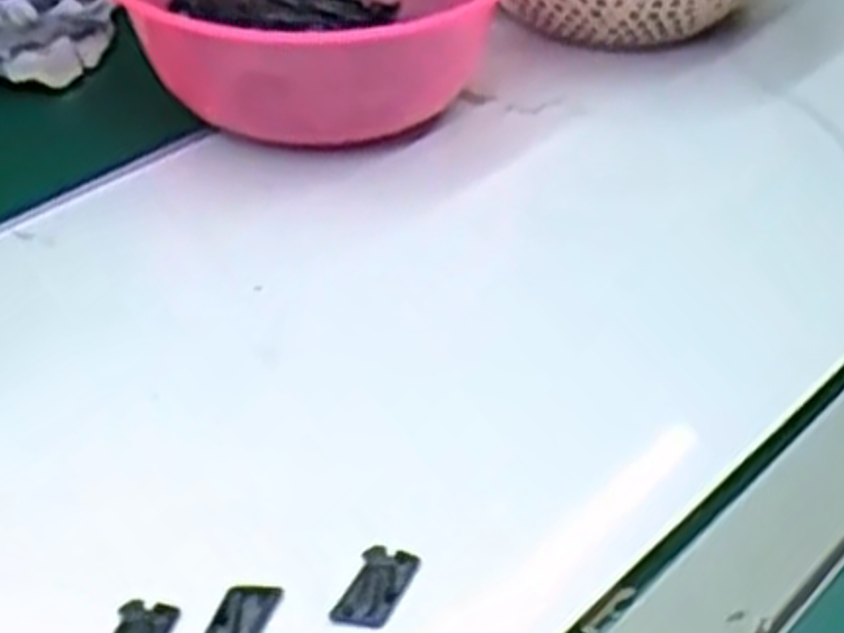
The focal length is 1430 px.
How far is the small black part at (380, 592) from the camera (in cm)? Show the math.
Endpoints: (397, 550), (354, 627)
Physical size ≈ 2.8 cm
Apparent size = √((397 − 354)² + (627 − 550)²) = 88 px
Distance from the camera = focal length × physical size ÷ apparent size = 1430 × 2.8 ÷ 88 = 45.5 cm
